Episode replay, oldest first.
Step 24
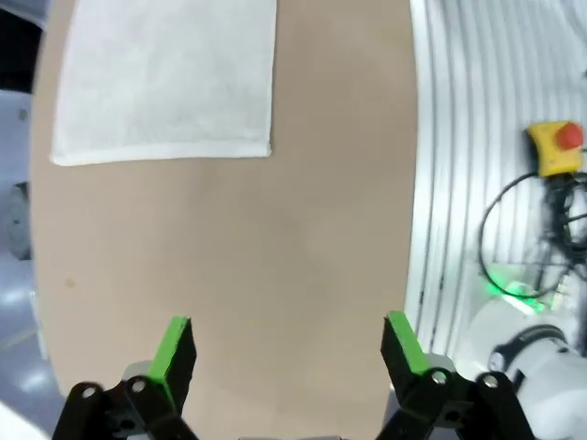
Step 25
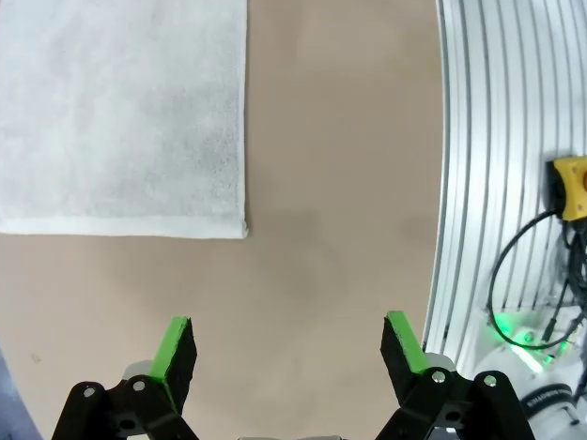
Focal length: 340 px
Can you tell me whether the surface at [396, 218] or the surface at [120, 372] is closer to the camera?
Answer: surface at [396, 218]
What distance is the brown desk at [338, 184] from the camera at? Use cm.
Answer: 27.4
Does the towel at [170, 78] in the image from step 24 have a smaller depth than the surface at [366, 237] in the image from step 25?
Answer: no
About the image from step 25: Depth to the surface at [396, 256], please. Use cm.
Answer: 28.1
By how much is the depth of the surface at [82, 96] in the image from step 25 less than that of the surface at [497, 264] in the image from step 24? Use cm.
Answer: 20.2
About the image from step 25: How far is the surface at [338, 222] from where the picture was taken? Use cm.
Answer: 28.0
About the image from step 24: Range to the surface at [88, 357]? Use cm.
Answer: 47.1
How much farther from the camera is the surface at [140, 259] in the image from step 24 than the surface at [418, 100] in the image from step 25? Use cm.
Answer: 17.6
